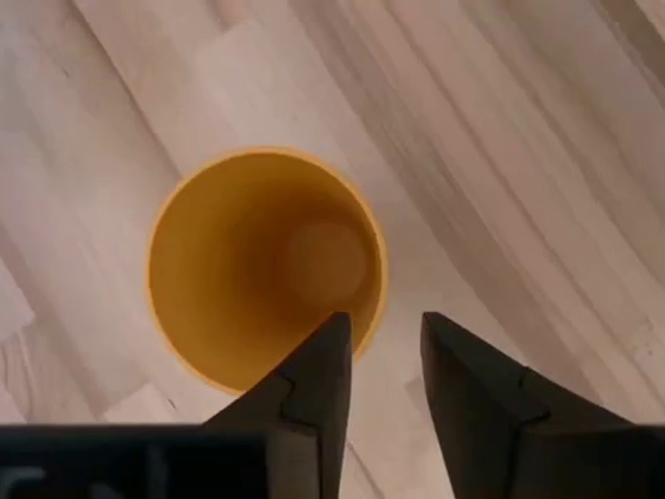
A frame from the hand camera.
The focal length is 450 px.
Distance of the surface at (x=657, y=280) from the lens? It's about 246 mm away.
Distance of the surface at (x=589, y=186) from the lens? It's about 251 mm away.
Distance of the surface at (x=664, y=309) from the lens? It's about 245 mm away.
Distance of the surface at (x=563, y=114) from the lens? It's about 254 mm away.
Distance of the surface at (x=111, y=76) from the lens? It's about 296 mm away.
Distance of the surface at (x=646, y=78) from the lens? It's about 246 mm away.
